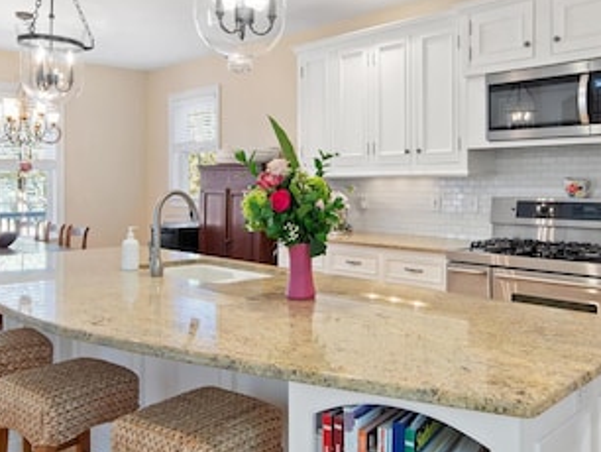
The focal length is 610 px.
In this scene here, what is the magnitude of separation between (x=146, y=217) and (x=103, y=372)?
19.0ft

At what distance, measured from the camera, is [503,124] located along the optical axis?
145 inches

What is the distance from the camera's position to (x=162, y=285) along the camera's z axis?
7.90ft

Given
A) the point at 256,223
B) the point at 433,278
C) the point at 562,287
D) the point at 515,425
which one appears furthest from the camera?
the point at 433,278

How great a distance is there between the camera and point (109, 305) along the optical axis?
2026 mm

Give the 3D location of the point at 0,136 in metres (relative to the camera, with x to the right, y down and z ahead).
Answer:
(-3.11, -0.95, 6.41)

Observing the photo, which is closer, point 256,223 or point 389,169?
point 256,223

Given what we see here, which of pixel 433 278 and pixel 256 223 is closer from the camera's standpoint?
pixel 256 223

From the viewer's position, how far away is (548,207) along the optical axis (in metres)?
3.75

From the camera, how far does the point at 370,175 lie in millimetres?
4591

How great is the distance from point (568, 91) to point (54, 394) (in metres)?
2.97

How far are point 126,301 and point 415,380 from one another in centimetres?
116

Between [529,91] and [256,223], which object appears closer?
[256,223]

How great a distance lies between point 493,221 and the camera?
13.3 feet

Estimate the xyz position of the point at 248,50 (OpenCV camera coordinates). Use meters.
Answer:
(-0.18, -0.64, 2.17)

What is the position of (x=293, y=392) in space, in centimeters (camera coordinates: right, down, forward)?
(-1, 39, 149)

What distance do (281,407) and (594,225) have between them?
8.05 ft

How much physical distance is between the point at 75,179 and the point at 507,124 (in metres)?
5.14

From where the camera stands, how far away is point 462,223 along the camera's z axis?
14.2 ft

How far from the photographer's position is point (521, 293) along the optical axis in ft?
11.0

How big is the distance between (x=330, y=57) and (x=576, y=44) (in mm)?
1970

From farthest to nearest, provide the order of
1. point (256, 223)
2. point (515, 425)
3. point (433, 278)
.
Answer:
point (433, 278) > point (256, 223) > point (515, 425)

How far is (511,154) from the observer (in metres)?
4.02
